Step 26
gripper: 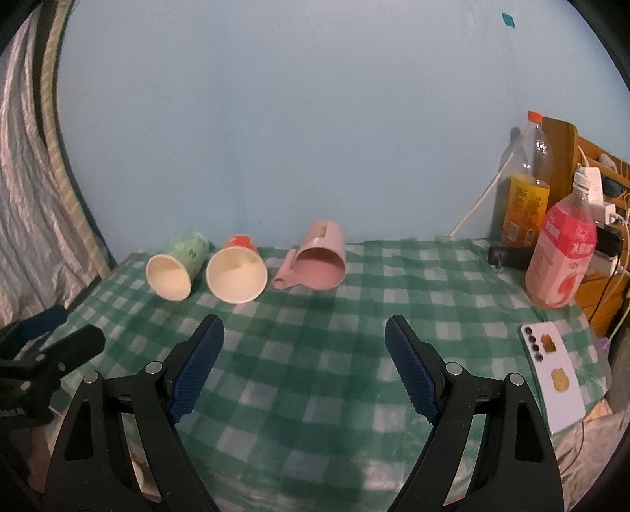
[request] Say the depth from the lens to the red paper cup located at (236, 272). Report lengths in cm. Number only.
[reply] 37.7
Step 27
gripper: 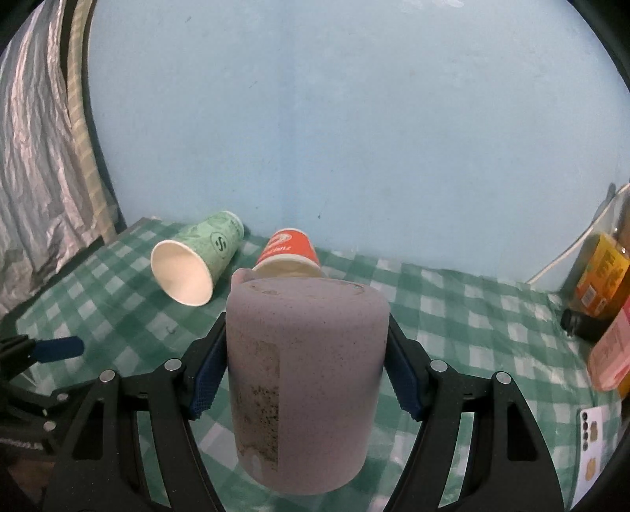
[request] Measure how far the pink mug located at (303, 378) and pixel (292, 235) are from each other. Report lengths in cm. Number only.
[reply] 21.5
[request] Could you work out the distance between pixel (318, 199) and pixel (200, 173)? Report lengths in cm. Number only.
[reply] 21.2
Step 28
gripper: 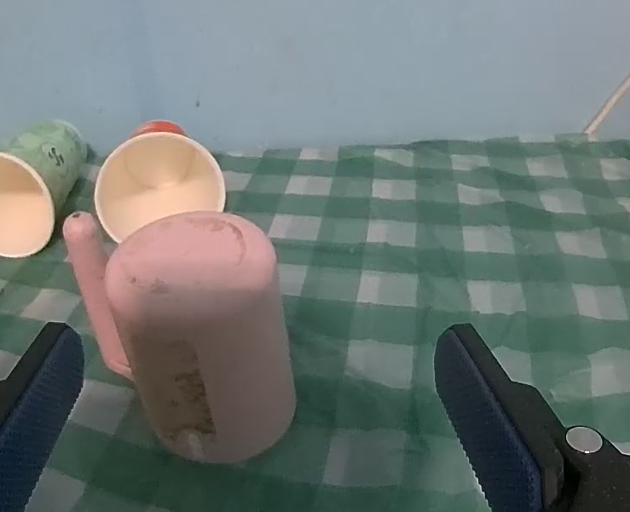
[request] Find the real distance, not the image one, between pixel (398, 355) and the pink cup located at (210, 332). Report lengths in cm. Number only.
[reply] 12.8
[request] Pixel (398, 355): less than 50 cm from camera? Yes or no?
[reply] yes
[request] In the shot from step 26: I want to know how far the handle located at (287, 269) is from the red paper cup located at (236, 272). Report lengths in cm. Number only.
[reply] 8.1
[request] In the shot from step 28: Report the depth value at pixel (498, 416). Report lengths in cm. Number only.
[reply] 8.4
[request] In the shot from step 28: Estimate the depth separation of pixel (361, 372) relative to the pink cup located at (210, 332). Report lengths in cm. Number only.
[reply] 8.7
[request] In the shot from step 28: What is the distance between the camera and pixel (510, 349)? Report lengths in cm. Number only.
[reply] 27.3
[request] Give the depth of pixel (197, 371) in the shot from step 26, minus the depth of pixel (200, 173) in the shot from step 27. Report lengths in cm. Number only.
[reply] -29.4
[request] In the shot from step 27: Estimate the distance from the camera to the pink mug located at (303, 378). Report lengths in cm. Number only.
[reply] 6.9
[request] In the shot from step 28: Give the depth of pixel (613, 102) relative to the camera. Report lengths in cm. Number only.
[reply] 43.9
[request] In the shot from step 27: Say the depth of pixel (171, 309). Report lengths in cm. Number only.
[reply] 26.0
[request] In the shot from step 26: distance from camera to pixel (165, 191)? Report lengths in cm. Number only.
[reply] 46.0
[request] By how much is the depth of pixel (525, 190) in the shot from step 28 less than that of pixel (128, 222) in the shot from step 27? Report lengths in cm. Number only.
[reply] 13.0
